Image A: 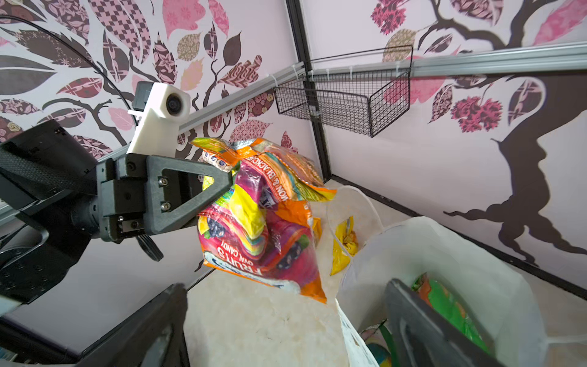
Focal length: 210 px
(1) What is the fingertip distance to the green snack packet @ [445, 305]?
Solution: That's about 0.364 metres.
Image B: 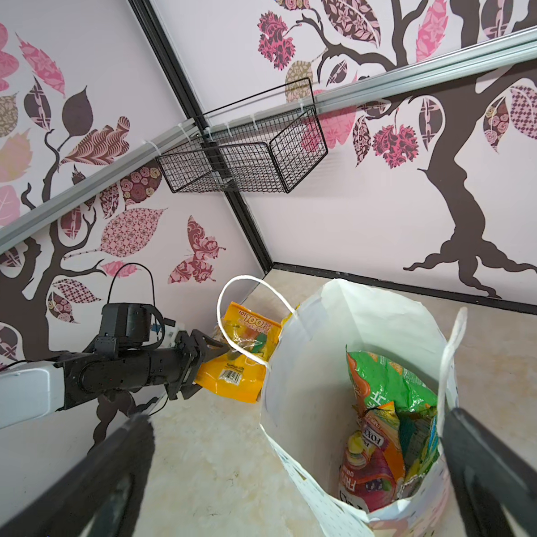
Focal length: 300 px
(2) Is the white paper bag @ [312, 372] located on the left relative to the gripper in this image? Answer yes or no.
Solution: No.
